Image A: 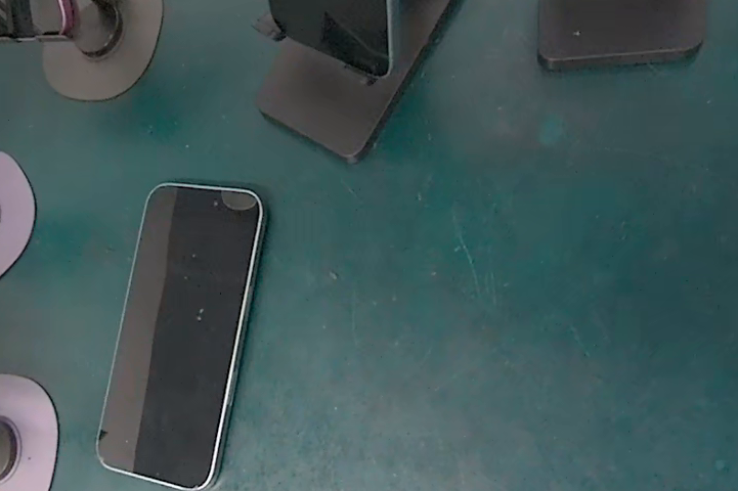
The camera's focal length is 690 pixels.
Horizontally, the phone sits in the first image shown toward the left.
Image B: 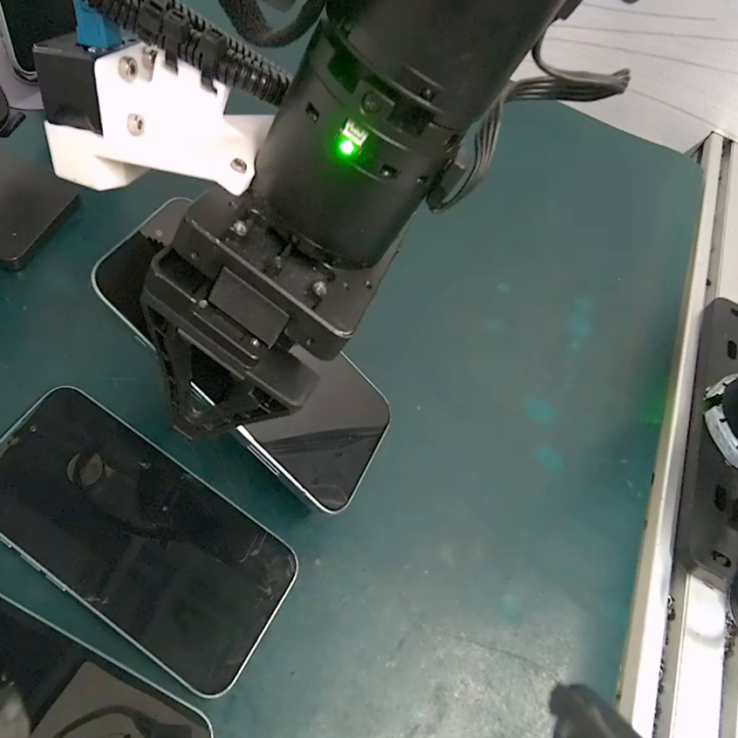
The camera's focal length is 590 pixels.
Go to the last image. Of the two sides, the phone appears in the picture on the left.
